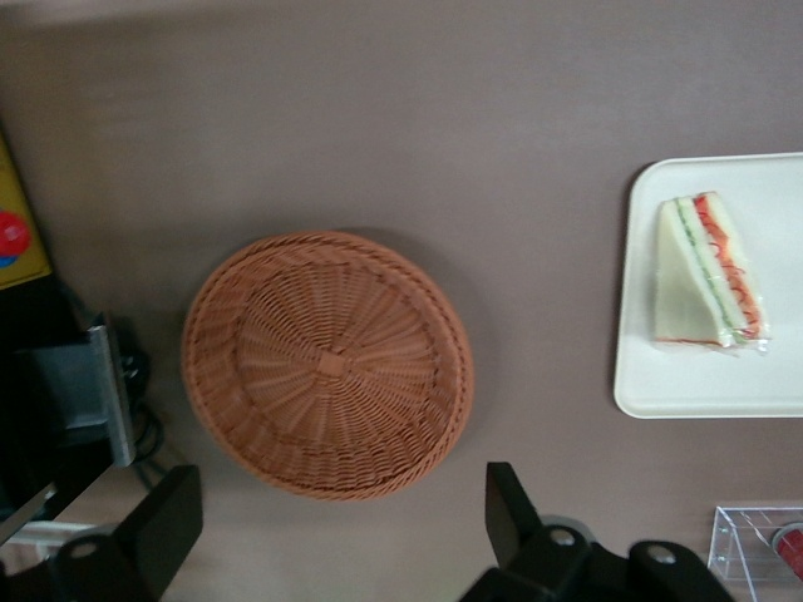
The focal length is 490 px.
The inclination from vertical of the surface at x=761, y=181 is 90°.
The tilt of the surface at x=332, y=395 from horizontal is 3°.
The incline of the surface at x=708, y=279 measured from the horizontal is 47°.
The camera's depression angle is 72°.
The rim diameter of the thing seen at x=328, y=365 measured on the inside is 27 centimetres.
